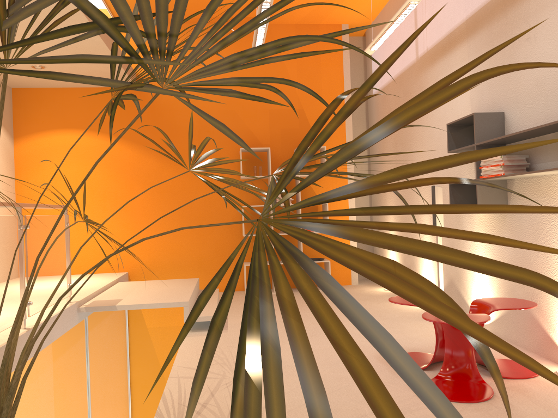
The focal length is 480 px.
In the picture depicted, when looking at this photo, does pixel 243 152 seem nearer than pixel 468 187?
No

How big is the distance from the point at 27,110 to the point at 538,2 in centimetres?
620

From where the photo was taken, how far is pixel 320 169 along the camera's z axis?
879 mm

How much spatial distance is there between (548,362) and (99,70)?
560 cm

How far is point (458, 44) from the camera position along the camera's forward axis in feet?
14.9

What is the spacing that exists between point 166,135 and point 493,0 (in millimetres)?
3024

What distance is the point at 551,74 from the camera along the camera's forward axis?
129 inches

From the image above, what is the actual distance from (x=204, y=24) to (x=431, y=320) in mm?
2292

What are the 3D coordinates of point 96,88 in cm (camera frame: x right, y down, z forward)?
(-254, -168, 674)

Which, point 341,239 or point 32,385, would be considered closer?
point 32,385

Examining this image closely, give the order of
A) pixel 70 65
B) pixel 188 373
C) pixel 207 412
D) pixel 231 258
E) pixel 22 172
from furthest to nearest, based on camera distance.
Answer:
1. pixel 22 172
2. pixel 70 65
3. pixel 188 373
4. pixel 207 412
5. pixel 231 258

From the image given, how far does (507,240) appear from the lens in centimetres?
72

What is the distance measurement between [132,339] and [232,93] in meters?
6.04

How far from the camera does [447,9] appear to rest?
4.74m

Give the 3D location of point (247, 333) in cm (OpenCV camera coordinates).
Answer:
(-5, 20, 77)

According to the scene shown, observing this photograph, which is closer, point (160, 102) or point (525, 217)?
point (525, 217)

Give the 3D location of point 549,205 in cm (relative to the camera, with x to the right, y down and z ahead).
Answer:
(187, -2, 335)

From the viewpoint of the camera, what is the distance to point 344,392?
2955mm

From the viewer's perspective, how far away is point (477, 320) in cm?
279

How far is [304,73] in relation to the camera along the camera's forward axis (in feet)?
23.1

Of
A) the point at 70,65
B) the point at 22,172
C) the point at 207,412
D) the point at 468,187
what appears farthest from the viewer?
the point at 22,172

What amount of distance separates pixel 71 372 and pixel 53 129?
3677 mm

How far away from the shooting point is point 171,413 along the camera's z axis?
8.97 feet
